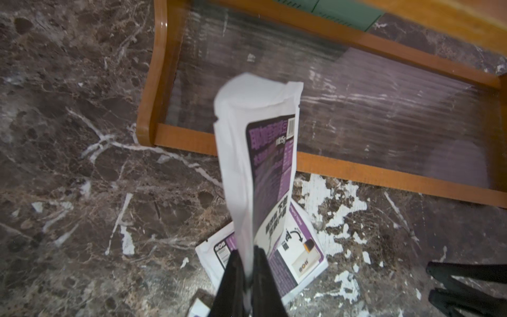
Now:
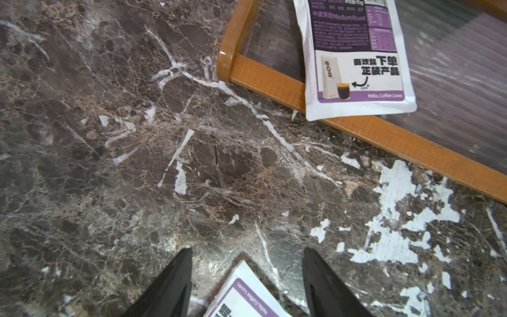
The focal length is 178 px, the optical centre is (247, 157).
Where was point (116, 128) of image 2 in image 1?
[52, 211]
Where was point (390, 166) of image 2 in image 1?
[307, 179]
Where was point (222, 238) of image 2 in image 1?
[176, 283]
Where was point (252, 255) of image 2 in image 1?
[206, 289]
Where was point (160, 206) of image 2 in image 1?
[111, 272]
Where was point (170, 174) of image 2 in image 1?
[115, 240]
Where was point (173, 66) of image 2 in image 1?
[102, 139]
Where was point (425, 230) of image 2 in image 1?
[344, 223]
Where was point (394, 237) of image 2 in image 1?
[321, 236]
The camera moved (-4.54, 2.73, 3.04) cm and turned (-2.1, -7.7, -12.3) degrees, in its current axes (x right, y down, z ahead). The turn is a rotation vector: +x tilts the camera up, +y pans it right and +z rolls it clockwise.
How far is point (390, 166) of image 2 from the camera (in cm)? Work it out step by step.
In image 1: (307, 179)
Lens distortion: small
With the camera's turn undone = (307, 179) rotated by (2.1, 7.7, 12.3) degrees = (329, 189)
Parallax in x = 329 − 390 = -61 px
Pixels from centre = 329 − 247 = 82 px
Depth = (focal length × move right − pixels from centre × move ahead) ÷ parallax = (178 × (-4.54) − 82 × 3.04) ÷ (-61) = (-808.12 − 249.28) ÷ (-61) = -1057.4 ÷ (-61) = 17.3 cm
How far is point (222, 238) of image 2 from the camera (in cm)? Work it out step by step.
In image 1: (176, 283)
Lens distortion: small, but non-square pixels can throw off triangulation
Depth ≈ 15.8 cm
